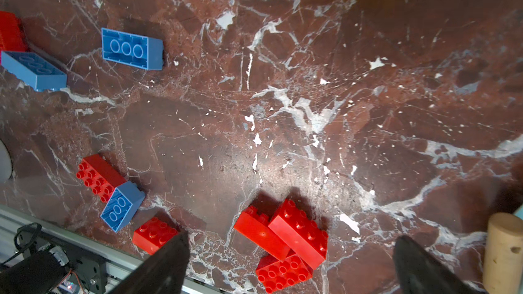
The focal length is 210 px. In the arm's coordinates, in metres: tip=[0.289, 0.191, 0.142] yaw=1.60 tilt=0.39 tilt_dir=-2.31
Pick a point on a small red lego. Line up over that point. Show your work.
Small red lego: at (155, 232)
Going straight down, the gripper lands at: (321, 150)
Error right in the image ≈ -0.214 m
Error up in the image ≈ -0.118 m
Image right, in the arm's axes = (cos(yaw), sin(yaw)) = (cos(1.60), sin(1.60)) = (-0.029, 1.000)
Image up, in the arm's axes = (-sin(yaw), cos(yaw)) = (-1.000, -0.029)
Move = error right × image right + error up × image up = -0.214 × (-0.029, 1.000) + (-0.118) × (-1.000, -0.029) = (0.124, -0.211) m
Target = tip + move = (0.289, 0.191) + (0.124, -0.211) = (0.413, -0.020) m
Length of the move = √(0.124² + (-0.211)²) = 0.245 m
Already lined up (within 0.02 m)? 0.245 ≥ 0.02, so no
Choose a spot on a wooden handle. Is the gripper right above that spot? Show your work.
Wooden handle: at (508, 230)
Going straight down, the gripper lands at: (321, 150)
Error right in the image ≈ 0.148 m
Error up in the image ≈ -0.037 m
Image right, in the arm's axes = (cos(yaw), sin(yaw)) = (cos(1.60), sin(1.60)) = (-0.029, 1.000)
Image up, in the arm's axes = (-sin(yaw), cos(yaw)) = (-1.000, -0.029)
Move = error right × image right + error up × image up = 0.148 × (-0.029, 1.000) + (-0.037) × (-1.000, -0.029) = (0.033, 0.149) m
Target = tip + move = (0.289, 0.191) + (0.033, 0.149) = (0.322, 0.340) m
Length of the move = √(0.033² + 0.149²) = 0.153 m
Lined up (within 0.02 m)? 0.153 ≥ 0.02, so no
